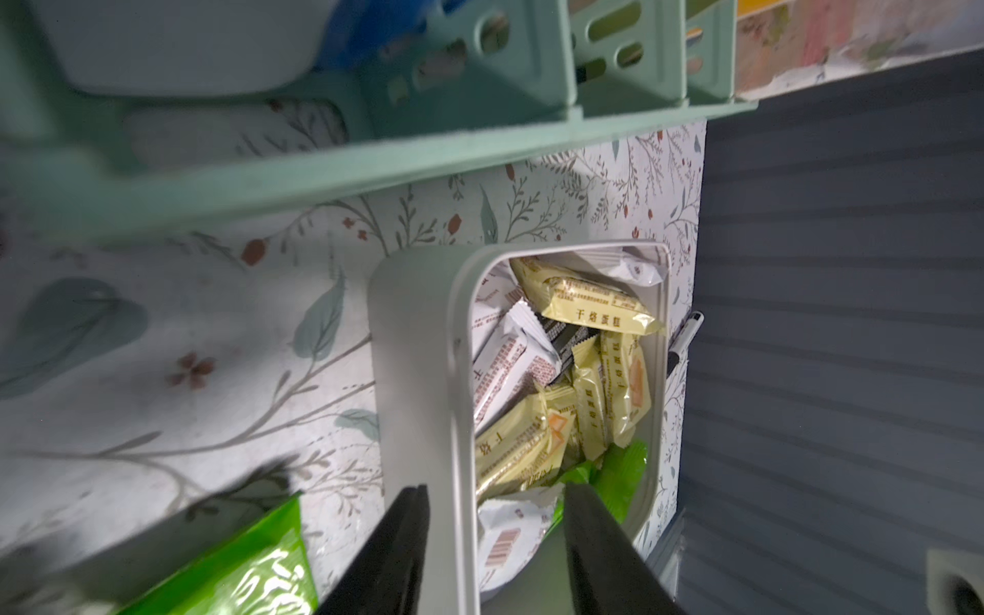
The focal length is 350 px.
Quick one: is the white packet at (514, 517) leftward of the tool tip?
No
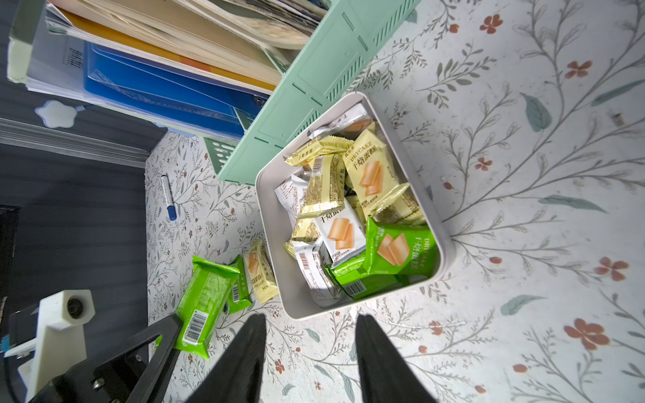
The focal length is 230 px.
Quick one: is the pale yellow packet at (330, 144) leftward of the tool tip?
No
